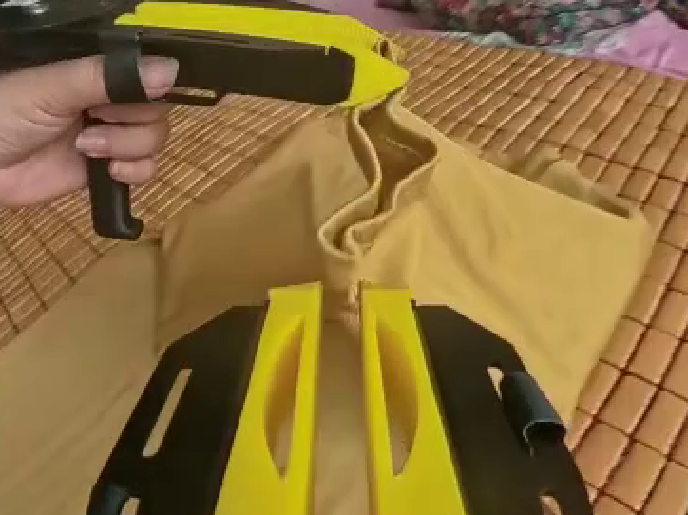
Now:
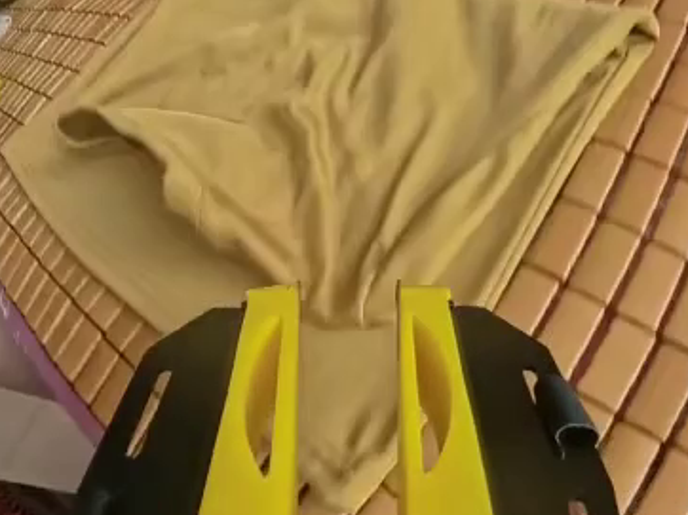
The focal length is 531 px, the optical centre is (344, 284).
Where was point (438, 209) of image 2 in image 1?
out of view
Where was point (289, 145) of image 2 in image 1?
out of view
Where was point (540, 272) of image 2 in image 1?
out of view
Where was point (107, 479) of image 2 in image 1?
on the gripper
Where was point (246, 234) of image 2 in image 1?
out of view
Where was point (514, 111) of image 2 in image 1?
out of view
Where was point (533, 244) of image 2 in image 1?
out of view
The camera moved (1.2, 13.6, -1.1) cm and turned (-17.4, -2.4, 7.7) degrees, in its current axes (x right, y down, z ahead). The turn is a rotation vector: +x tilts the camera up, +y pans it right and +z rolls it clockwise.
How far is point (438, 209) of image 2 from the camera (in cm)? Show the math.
Same point in image 1: out of view, so can't triangulate
Estimated depth ≈ 25.3 cm
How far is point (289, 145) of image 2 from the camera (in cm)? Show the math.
Same point in image 1: out of view, so can't triangulate
Estimated depth ≈ 30.7 cm
